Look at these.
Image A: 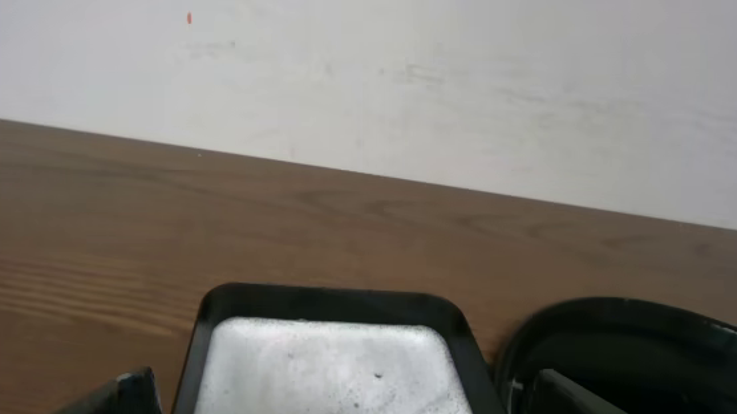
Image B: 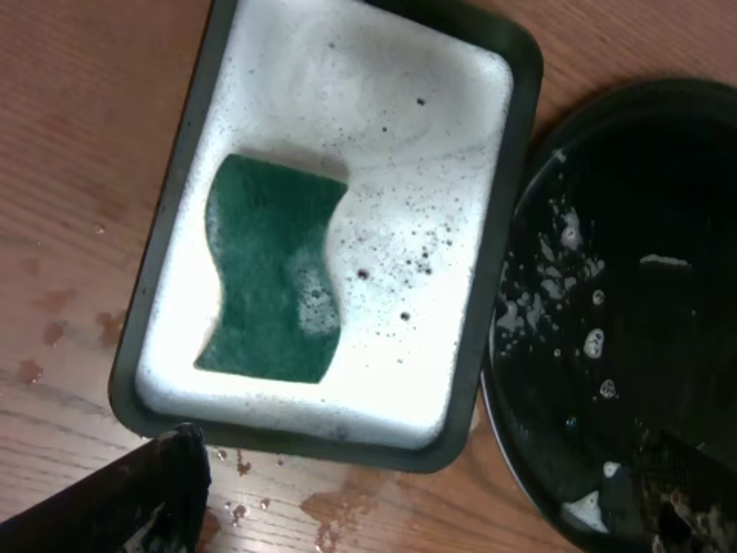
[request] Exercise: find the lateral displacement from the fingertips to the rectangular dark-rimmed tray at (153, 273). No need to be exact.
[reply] Left 6 in.
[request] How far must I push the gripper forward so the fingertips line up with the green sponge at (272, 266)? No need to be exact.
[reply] 7 in.
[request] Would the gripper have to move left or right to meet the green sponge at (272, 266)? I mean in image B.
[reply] Left.
